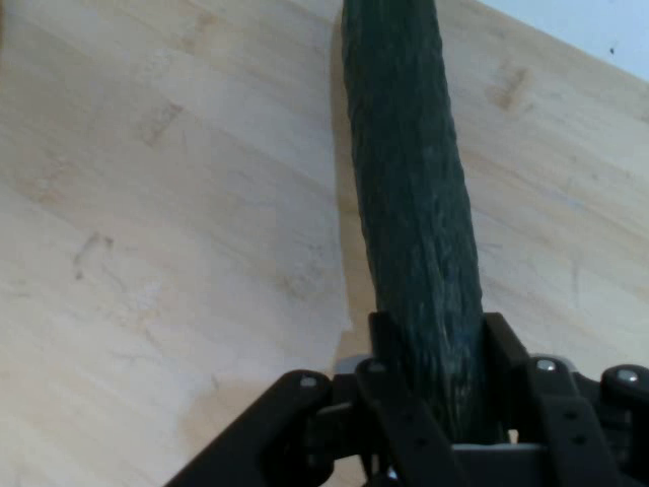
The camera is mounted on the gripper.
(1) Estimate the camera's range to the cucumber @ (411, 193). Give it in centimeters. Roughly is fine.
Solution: About 18 cm.
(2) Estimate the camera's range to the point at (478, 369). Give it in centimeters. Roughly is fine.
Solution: About 16 cm.
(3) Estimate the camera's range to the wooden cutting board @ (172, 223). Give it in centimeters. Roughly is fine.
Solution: About 27 cm.
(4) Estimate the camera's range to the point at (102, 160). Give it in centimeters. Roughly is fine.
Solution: About 28 cm.
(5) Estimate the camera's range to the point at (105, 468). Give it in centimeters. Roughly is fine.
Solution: About 25 cm.
